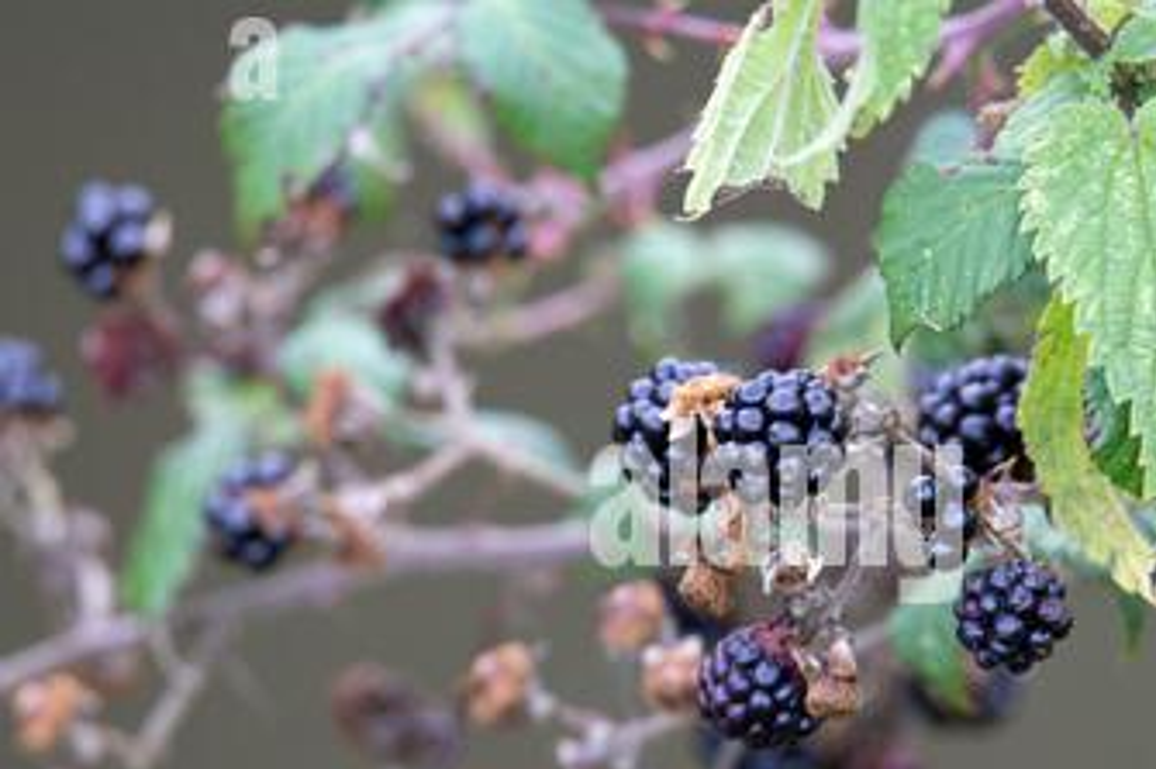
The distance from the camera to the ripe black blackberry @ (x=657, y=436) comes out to 47 centimetres.
